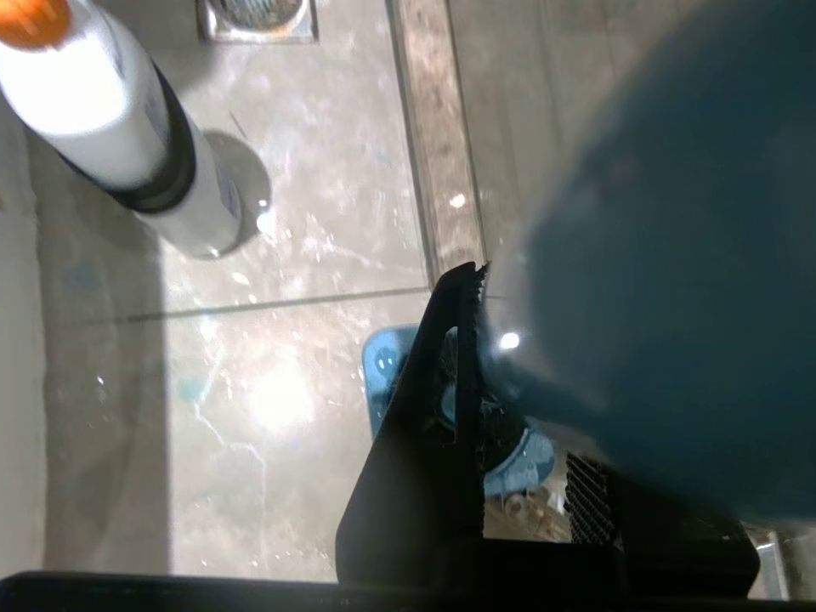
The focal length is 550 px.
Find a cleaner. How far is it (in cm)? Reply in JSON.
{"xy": [89, 94], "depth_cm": 23.6}
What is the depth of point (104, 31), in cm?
23.7
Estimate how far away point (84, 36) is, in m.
0.227
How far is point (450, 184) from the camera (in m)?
0.442
